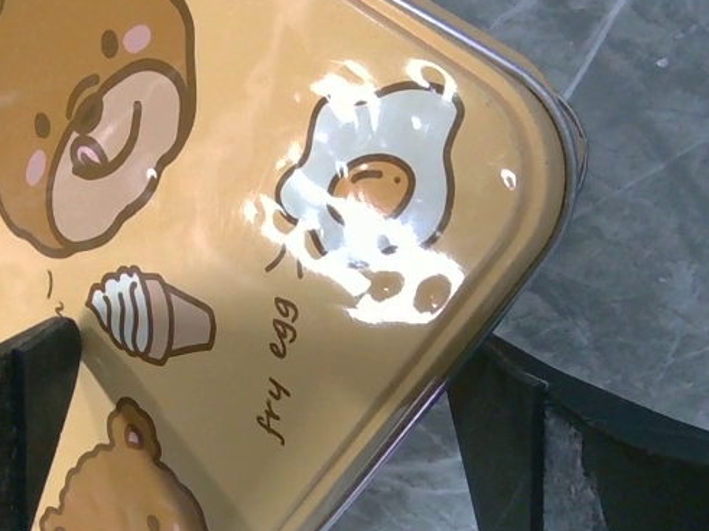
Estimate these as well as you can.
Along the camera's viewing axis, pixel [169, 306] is 0.127 m out.
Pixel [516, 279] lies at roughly 0.098 m from the camera.
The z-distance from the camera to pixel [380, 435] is 0.110 m.
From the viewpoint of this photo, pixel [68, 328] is 0.139 m away.
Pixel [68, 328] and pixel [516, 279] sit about 0.100 m from each other.
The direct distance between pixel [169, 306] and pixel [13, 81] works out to 0.070 m.
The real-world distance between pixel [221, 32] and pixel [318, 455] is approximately 0.080 m.
